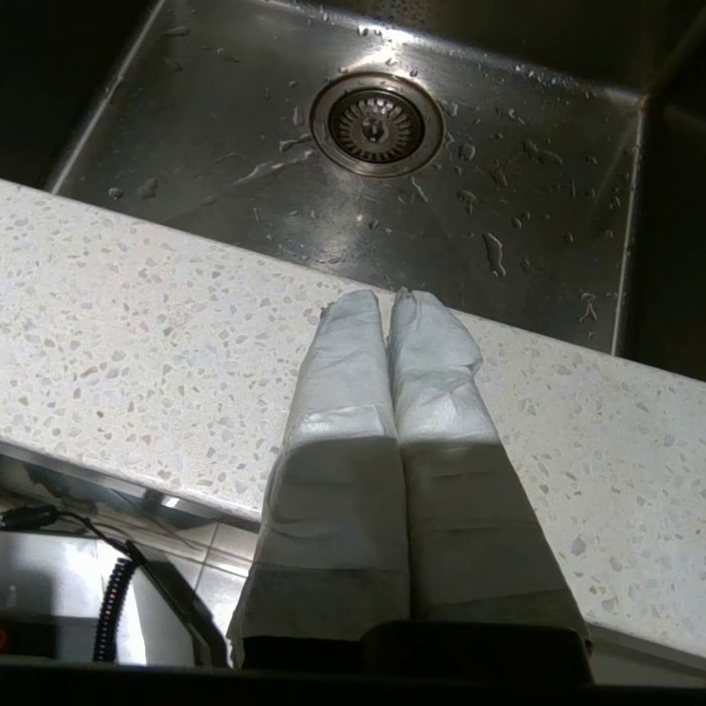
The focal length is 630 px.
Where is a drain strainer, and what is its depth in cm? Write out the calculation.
Pixel: (377, 121)
Edge pixels: (311, 125), (441, 125)
Apparent span = 441 - 311 = 130 px
Physical span: about 12.1 cm
Depth = focal length * physical span / apparent span = 630 * 12.1 / 130 = 58.6 cm
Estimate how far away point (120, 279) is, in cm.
24.5
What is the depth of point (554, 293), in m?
0.515
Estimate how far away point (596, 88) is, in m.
0.604
